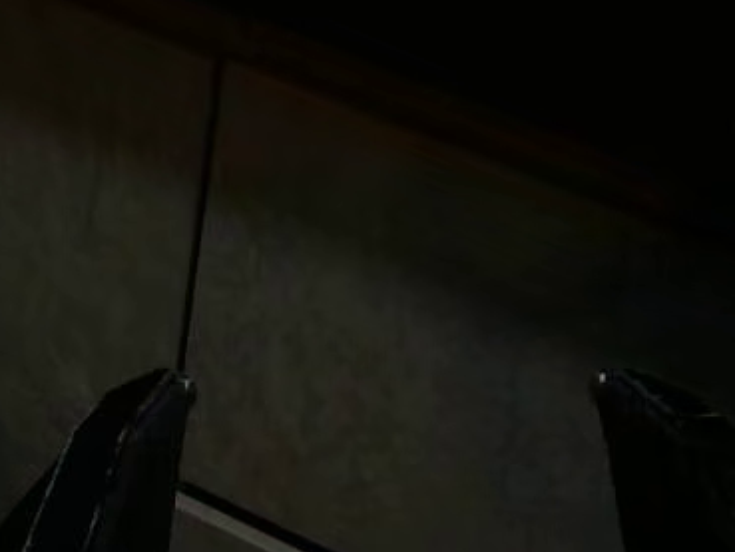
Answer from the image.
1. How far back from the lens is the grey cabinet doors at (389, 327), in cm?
21.8 centimetres
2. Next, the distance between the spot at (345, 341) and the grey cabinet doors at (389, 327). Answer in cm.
1.5 centimetres
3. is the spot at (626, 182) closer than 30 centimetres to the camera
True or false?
true
